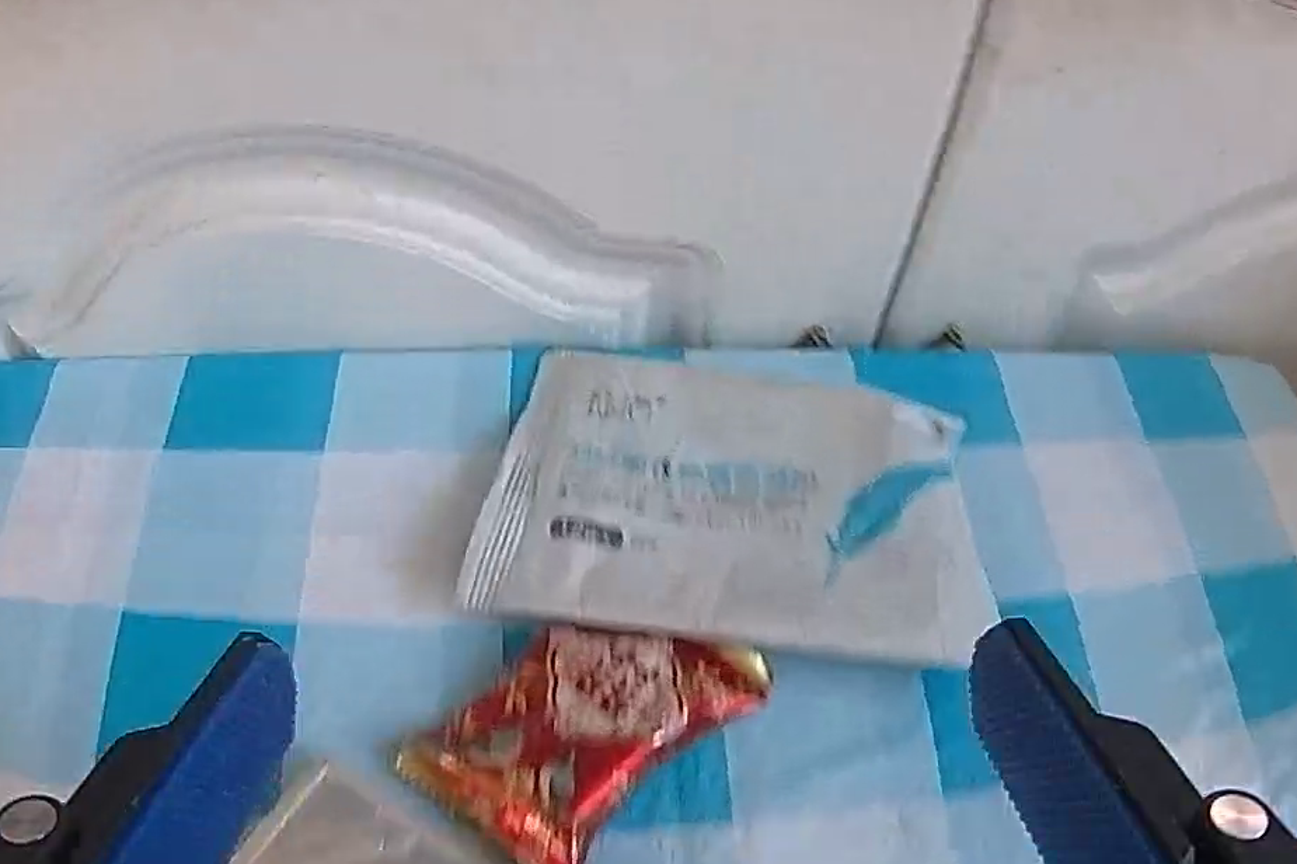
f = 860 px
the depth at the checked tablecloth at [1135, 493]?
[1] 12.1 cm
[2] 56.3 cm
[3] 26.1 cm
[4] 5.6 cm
3
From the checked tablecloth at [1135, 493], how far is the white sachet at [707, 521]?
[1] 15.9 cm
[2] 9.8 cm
1
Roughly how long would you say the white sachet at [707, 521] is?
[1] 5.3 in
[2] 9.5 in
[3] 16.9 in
1
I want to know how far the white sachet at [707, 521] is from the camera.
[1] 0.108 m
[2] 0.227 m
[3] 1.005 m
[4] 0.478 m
2
